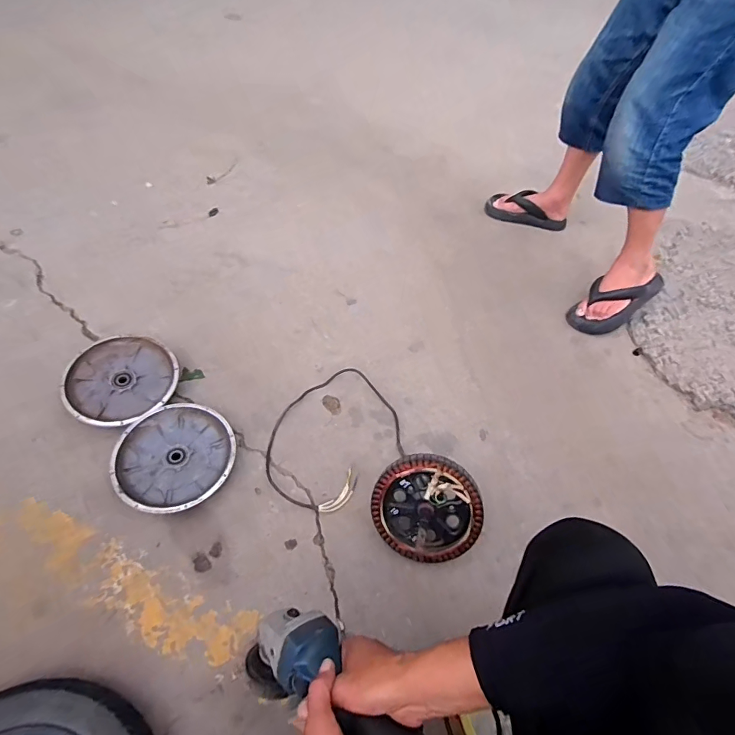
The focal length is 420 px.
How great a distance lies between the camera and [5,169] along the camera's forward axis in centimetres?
135.5

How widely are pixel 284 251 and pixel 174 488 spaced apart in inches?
28.05

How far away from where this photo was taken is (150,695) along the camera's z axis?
59.8 centimetres

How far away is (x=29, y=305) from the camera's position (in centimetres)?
100.9

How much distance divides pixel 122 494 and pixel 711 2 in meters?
1.347

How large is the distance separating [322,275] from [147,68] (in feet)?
4.731

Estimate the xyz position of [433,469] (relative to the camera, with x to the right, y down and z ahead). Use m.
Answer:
(0.112, 0.172, 0.715)

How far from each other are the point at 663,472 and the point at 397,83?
1977 millimetres

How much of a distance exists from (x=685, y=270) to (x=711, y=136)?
3.309 feet

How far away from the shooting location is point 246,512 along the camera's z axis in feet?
2.545

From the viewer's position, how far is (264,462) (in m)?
0.840

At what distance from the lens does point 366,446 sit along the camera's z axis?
0.889m

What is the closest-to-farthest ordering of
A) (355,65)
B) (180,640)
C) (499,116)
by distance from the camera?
1. (180,640)
2. (499,116)
3. (355,65)

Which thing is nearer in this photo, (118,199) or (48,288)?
(48,288)

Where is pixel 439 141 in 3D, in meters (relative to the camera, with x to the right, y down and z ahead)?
(0.285, -0.892, 1.668)

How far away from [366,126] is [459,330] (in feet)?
3.552

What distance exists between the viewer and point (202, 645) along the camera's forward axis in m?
0.653

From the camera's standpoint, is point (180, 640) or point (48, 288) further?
point (48, 288)

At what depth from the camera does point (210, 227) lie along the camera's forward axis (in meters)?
1.239

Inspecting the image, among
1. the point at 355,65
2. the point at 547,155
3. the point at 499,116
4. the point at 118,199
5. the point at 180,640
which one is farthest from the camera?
the point at 355,65

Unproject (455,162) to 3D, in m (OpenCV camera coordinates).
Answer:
(0.330, -0.771, 1.590)

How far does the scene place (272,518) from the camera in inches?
30.51

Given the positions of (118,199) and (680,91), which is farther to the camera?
(118,199)
